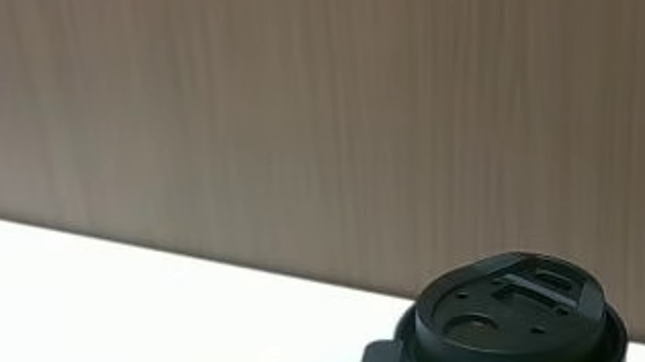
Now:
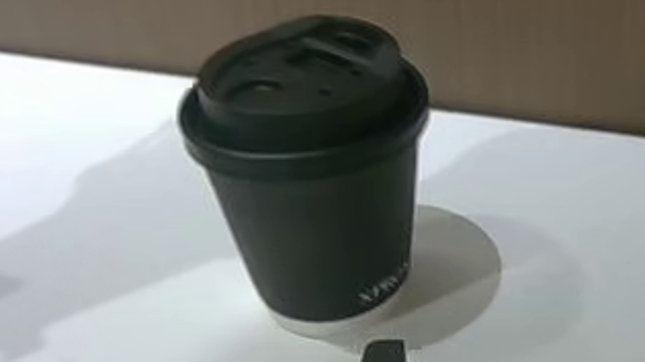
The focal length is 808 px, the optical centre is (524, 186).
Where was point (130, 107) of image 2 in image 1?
[306, 318]
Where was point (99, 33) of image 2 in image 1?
[283, 246]
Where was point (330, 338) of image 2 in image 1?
out of view
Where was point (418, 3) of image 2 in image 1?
[586, 234]
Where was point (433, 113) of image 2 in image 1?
hidden
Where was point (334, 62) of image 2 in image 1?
[537, 301]
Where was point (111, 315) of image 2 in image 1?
out of view
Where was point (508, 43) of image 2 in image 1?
out of view
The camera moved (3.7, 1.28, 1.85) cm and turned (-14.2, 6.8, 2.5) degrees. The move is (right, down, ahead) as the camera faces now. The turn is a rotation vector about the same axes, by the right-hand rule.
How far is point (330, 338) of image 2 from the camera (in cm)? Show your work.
In image 1: out of view, so can't triangulate
Depth ≈ 32.5 cm
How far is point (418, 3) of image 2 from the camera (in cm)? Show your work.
In image 1: (586, 234)
Lens distortion: small
Without the rotation = (586, 234) rotated by (14.2, -6.8, -2.5) degrees = (487, 31)
Shift in x = 487 - 418 = 69 px
Pixels from centre = 487 - 524 = -37 px
Depth = (focal length · move right - pixels from centre · move ahead) / shift = (808 · 3.7 - (-37) · 1.85) / 69 = (2989.6 - (-68.45)) / 69 = 3058.05 / 69 = 44.3 cm
